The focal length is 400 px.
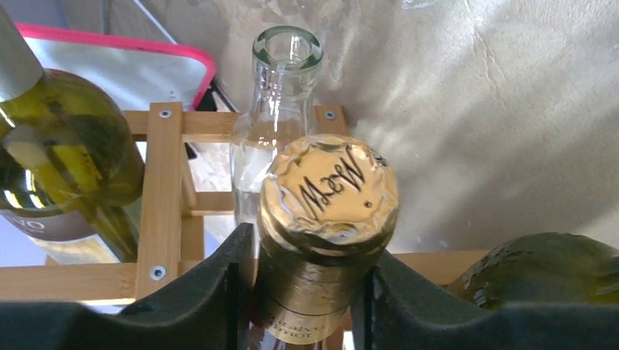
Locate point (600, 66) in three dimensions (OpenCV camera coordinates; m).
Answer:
(0.115, -0.043, 0.159)

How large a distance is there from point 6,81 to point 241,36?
0.558 feet

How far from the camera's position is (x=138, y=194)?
21.7 centimetres

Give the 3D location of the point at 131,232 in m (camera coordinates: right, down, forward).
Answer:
(-0.100, 0.032, 0.223)

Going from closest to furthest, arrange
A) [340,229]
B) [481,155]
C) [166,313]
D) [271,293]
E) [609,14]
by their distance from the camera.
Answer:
[166,313] → [340,229] → [271,293] → [609,14] → [481,155]

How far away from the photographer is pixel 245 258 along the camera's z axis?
110mm

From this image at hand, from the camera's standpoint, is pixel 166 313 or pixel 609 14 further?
pixel 609 14

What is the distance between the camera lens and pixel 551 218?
0.22 m

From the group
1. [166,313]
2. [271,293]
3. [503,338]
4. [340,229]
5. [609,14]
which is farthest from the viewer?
[609,14]

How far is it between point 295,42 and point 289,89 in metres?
0.02

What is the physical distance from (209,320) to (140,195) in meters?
0.17

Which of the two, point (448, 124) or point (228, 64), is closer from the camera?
point (448, 124)

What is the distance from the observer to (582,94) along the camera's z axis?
17.0 centimetres

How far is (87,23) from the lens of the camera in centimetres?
46.0

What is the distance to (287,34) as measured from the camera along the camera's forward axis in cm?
16.7

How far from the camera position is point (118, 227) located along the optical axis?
21.3 cm

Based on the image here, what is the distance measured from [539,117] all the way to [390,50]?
3.20 inches

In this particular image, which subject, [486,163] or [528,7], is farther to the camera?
[486,163]

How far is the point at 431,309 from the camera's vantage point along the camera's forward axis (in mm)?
72

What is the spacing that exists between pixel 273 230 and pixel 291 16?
7.49 inches

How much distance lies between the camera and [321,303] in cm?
10.9

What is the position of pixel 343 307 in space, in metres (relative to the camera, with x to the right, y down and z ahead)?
(0.010, 0.038, 0.114)
